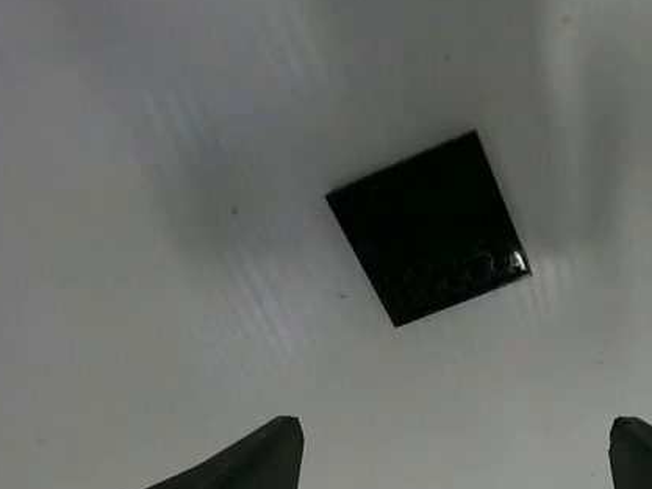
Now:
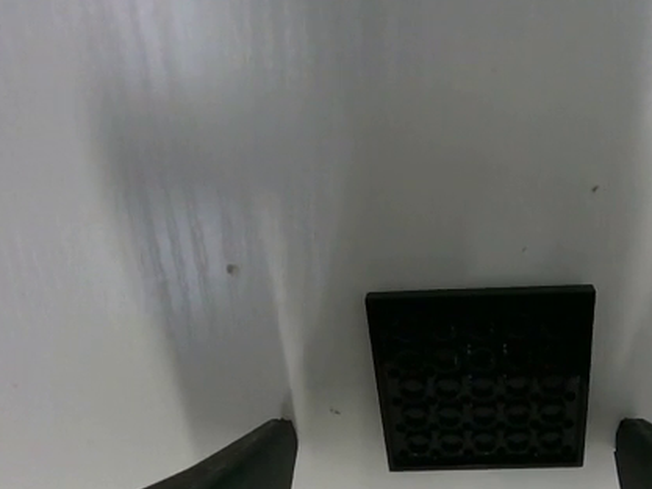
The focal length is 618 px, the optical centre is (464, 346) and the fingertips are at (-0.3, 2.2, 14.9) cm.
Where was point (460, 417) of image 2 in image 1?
[430, 270]
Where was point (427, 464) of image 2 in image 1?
[420, 313]
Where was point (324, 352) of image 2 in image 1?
[315, 252]
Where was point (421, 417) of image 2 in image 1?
[402, 279]
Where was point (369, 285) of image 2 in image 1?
[326, 189]
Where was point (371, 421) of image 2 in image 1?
[366, 293]
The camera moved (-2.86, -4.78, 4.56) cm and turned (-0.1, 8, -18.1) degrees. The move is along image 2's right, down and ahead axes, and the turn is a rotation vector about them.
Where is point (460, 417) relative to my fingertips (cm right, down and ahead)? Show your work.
Match in image 1: (430, 270)
Lens distortion: small
With the camera's turn undone = (430, 270) rotated by (0.1, -8, 18.1) degrees = (370, 247)
Parallax in y = 247 − 417 = -170 px
Pixels from centre = 247 − 346 = -99 px
Depth = (focal length × move down − pixels from centre × move ahead) / parallax = (618 × (-4.78) − (-99) × 4.56) / (-170) = (-2954.04 − (-451.44)) / (-170) = -2502.6 / (-170) = 14.7 cm
Right of the camera = (x − centre x) × depth / focal length = (460 − 464) × 14.7 / 618 = -0.1 cm
Down from the camera = (y − centre y) × depth / focal length = (417 − 346) × 14.7 / 618 = 1.7 cm
Offset = (right, down, depth) − fingertips = (-0.1, 1.7, 14.7) − (-0.3, 2.2, 14.9) = (0.2, -0.5, -0.2) cm
Between the fingers? yes
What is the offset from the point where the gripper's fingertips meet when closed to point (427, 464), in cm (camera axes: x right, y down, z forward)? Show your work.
Match in image 1: (420, 313)
Lens distortion: small
With the camera's turn undone = (420, 313) rotated by (0.1, -8, 18.1) degrees = (346, 285)
Parallax in y = 285 − 464 = -179 px
Pixels from centre = 285 − 346 = -61 px
Depth = (focal length × move down − pixels from centre × move ahead) / parallax = (618 × (-4.78) − (-61) × 4.56) / (-179) = (-2954.04 − (-278.16)) / (-179) = -2675.88 / (-179) = 14.9 cm
Right of the camera = (x − centre x) × depth / focal length = (427 − 464) × 14.9 / 618 = -0.9 cm
Down from the camera = (y − centre y) × depth / focal length = (464 − 346) × 14.9 / 618 = 2.8 cm
Offset = (right, down, depth) − fingertips = (-0.9, 2.8, 14.9) − (-0.3, 2.2, 14.9) = (-0.6, 0.6, 0.0) cm
Between the fingers? yes
